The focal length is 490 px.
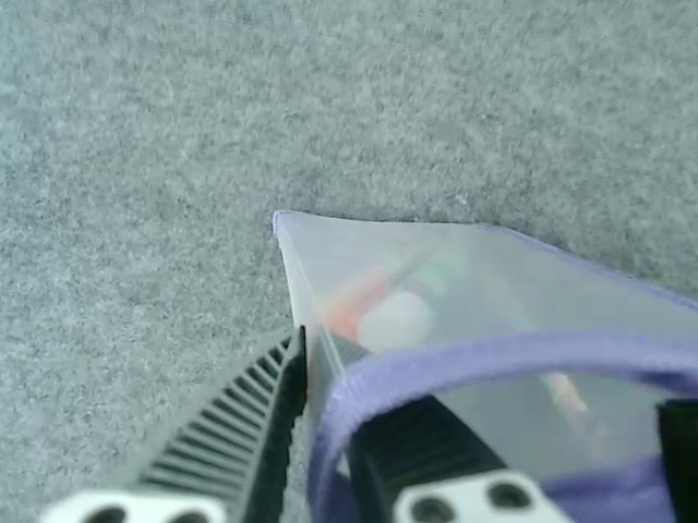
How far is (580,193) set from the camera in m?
0.308

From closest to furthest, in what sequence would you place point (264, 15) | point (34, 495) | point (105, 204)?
point (34, 495), point (105, 204), point (264, 15)

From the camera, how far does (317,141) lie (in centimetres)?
31.2

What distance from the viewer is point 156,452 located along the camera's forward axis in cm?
8.7

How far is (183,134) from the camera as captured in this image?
1.021ft

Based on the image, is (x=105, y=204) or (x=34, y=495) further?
(x=105, y=204)

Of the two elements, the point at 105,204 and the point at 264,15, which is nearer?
the point at 105,204

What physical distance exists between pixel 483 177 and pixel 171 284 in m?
0.200

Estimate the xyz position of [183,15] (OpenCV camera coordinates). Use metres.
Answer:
(-0.110, -0.166, 0.334)

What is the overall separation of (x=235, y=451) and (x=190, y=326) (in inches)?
8.06

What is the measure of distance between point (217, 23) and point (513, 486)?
0.342m

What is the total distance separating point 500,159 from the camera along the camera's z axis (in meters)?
0.313

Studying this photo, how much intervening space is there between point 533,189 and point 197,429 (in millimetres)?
270

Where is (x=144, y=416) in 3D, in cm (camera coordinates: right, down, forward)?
(-11.0, 8.4, 26.8)

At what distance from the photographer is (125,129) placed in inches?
12.25

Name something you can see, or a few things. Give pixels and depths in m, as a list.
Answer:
- glue stick [395, 318]: 0.260 m
- pouch [513, 286]: 0.269 m

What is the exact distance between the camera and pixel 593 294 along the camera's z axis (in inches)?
10.76

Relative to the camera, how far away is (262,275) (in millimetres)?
289
